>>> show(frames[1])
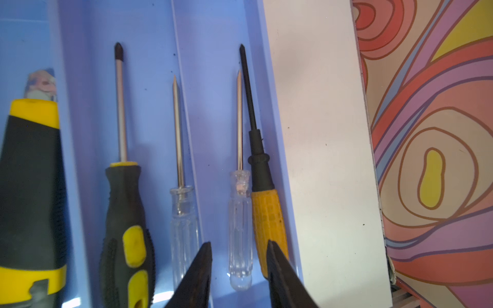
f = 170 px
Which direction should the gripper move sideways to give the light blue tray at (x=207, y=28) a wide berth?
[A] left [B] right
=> [B] right
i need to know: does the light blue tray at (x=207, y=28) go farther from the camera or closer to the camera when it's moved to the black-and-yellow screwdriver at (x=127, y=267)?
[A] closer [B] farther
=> [A] closer
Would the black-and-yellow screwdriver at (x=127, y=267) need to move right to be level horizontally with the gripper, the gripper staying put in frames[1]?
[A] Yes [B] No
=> [A] Yes
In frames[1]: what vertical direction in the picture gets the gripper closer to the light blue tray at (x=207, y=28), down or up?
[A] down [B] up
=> [B] up
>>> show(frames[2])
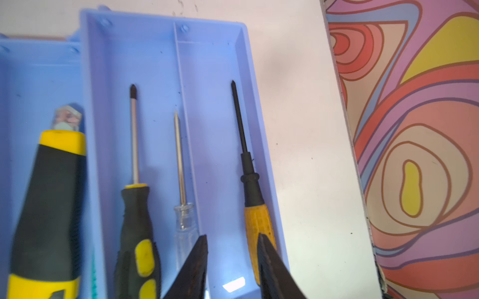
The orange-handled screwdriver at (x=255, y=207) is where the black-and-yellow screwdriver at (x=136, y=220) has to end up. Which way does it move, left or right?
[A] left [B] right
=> [B] right
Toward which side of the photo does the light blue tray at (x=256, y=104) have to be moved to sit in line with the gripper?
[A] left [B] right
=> [A] left
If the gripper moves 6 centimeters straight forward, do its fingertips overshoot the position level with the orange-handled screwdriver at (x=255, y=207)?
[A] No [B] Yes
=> [B] Yes
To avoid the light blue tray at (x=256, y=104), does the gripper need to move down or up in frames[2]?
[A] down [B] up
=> [A] down
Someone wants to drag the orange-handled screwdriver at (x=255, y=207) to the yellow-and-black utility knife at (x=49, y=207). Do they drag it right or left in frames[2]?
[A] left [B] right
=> [A] left
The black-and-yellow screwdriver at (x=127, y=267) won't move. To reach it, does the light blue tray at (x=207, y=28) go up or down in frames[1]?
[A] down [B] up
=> [A] down
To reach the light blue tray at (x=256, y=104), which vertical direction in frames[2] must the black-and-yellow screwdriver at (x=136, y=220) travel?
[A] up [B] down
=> [A] up
